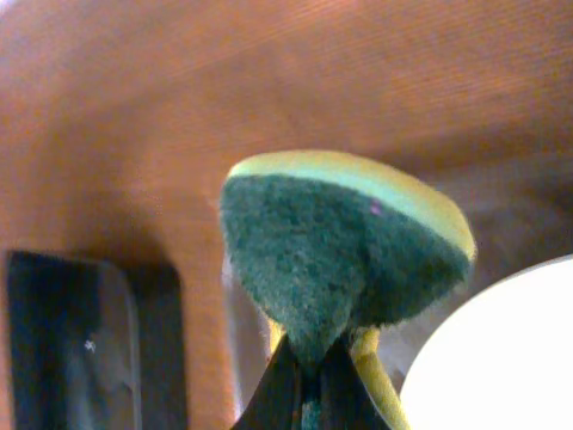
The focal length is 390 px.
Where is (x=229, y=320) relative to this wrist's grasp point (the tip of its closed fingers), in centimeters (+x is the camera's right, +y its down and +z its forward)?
(-4.2, 3.4, 15.7)

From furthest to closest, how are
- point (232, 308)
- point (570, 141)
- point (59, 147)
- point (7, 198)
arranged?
point (7, 198) > point (59, 147) > point (232, 308) > point (570, 141)

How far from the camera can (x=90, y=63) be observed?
34.5 centimetres

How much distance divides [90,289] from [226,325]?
164 mm

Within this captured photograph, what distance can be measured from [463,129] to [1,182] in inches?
20.07

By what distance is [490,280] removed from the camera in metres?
0.16

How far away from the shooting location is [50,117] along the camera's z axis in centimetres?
39.2

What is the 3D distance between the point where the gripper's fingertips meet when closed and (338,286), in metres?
0.02

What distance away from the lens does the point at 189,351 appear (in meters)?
0.28

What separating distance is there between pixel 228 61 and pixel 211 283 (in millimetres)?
143

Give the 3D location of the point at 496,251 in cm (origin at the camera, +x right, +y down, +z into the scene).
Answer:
(8.7, 1.5, 15.5)

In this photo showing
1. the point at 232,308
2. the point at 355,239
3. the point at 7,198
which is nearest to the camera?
the point at 355,239

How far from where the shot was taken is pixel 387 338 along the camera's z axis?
7.30 inches

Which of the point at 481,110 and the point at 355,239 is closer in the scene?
the point at 355,239

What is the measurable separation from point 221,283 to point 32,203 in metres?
0.28

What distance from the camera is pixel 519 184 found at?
147mm

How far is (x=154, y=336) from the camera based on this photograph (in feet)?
0.82

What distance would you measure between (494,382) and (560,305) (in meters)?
0.04

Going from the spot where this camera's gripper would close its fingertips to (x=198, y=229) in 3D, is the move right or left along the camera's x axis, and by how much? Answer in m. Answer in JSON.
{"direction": "left", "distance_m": 0.065}

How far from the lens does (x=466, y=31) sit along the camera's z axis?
0.16m

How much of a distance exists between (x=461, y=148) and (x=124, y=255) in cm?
26.8

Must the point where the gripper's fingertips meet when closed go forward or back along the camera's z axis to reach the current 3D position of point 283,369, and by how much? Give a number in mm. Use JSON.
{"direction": "back", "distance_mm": 21}

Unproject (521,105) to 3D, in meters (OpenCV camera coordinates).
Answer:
(0.095, -0.044, 0.149)

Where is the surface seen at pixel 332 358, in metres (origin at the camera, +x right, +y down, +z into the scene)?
(0.009, 0.029, 0.079)

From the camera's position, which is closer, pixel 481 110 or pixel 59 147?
pixel 481 110

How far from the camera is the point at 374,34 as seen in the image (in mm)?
186

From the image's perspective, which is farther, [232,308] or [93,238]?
[93,238]
